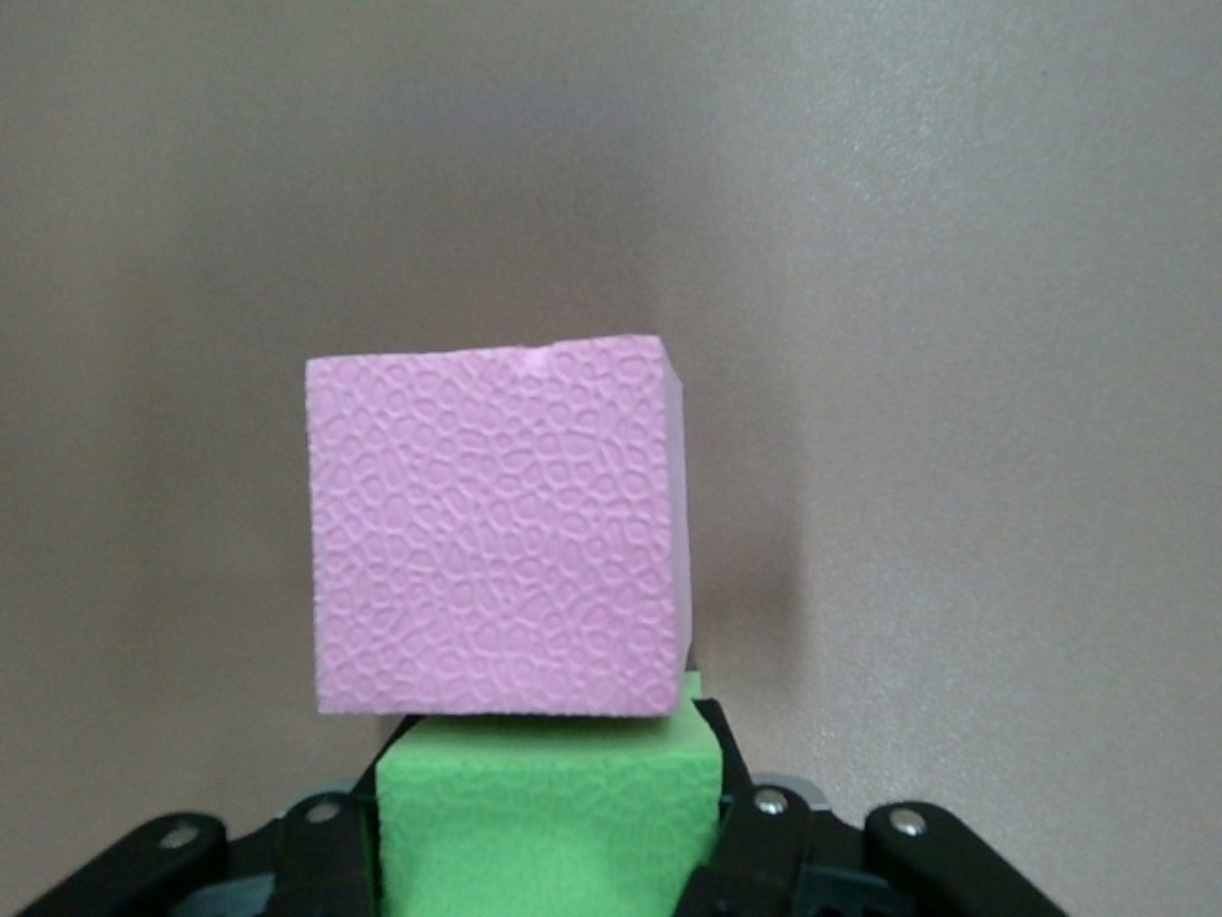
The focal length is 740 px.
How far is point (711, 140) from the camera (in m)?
0.179
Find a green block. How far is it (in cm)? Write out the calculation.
Location: (516, 816)
Edge pixels: (378, 811), (718, 794)
Apparent size = √((718 - 378)² + (811 - 794)²) = 340 px
True size ≈ 5.5 cm
Depth = focal length × true size / apparent size = 740 × 5.5 / 340 = 12.0 cm
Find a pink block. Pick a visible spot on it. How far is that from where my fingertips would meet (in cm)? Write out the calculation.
Where the fingertips would meet: at (566, 730), depth ≈ 16.4 cm
Pink block: at (499, 491), depth ≈ 11.8 cm
Forward = object depth - fingertip depth = 11.8 - 16.4 = -4.6 cm
Right of the fingertips ≈ -0.8 cm
Down from the fingertips ≈ -5.5 cm
Straight-line distance = √(forward² + right² + down²) = √((-4.6)² + (-0.8)² + (-5.5)²) = 7.2 cm
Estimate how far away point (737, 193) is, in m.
0.178
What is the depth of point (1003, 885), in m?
0.092
